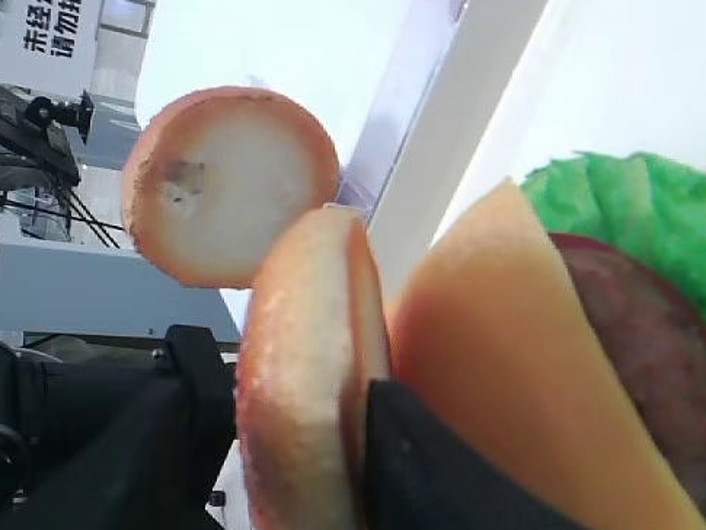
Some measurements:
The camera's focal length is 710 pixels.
The dark patty is on the left or the right of the end effector? Answer in JSON.
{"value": "right"}

How far past the fingertips, in the pointing direction, is the dark patty, in cm? A rough figure will do. Answer in JSON.
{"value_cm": 2}

